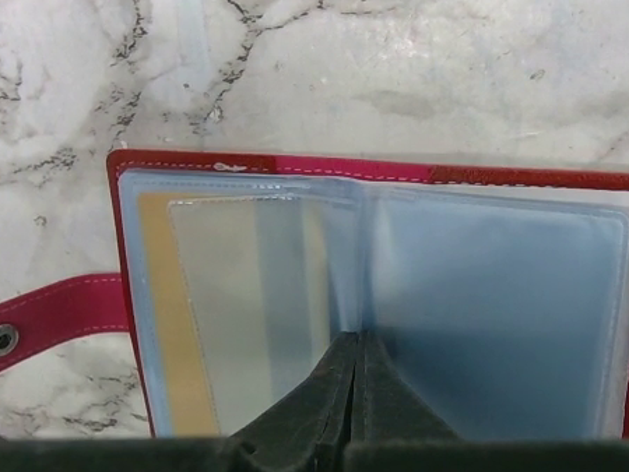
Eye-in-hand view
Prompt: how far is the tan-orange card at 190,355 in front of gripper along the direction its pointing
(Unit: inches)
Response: 0.3 inches

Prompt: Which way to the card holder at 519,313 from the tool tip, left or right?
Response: right

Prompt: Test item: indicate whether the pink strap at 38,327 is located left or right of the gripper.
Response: left

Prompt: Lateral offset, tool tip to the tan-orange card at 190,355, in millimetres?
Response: 52 millimetres to the left

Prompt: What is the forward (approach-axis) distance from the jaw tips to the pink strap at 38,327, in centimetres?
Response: 1.1 centimetres

